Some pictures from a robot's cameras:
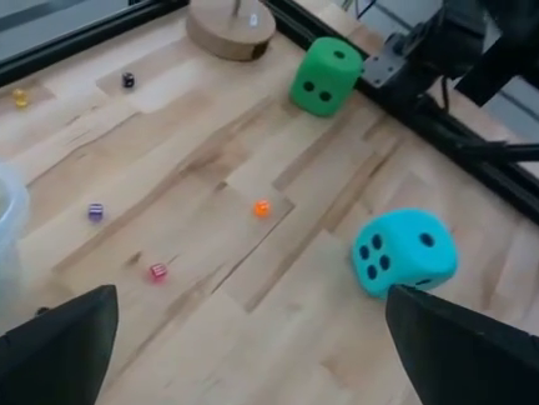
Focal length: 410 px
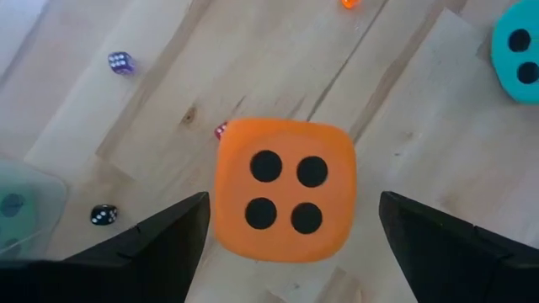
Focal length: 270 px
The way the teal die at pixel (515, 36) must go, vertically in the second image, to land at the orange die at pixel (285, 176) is down.
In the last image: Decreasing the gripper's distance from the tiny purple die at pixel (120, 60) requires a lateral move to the left.
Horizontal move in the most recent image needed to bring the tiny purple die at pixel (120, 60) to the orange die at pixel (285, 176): right.
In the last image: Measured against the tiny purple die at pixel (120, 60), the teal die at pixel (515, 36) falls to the right in the image.
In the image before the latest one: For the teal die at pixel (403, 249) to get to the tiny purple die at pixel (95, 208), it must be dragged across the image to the left.
